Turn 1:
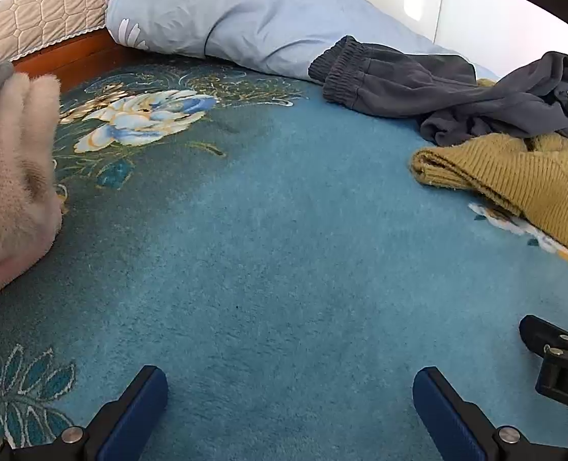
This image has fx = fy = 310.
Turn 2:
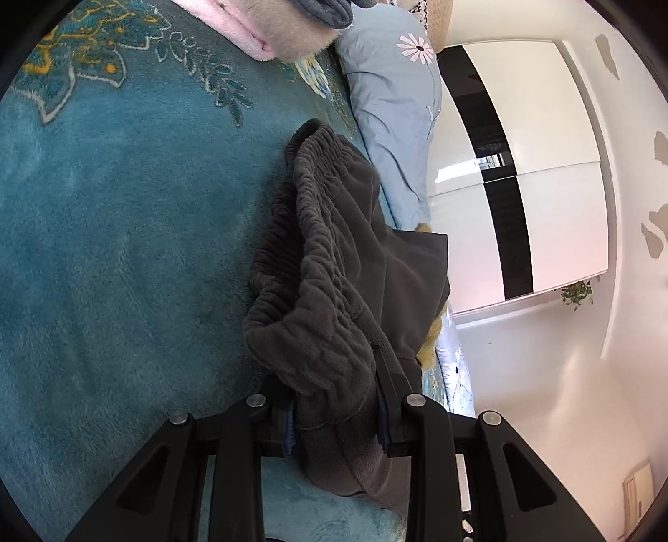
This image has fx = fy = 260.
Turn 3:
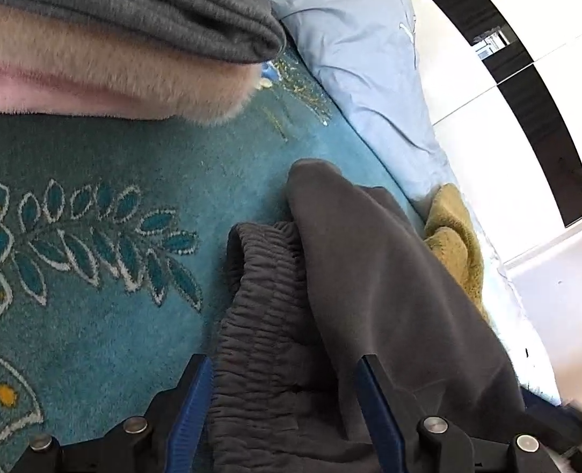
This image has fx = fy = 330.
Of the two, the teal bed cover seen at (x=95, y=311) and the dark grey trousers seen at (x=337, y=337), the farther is the dark grey trousers.
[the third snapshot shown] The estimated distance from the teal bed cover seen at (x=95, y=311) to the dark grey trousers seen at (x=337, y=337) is 11 cm.
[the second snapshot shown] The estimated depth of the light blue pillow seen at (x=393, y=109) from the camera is 56 cm.
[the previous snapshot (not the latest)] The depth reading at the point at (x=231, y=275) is 12 cm.
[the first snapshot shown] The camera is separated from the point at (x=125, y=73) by 56 cm.
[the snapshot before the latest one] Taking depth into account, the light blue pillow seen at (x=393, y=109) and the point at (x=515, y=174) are 145 cm apart.
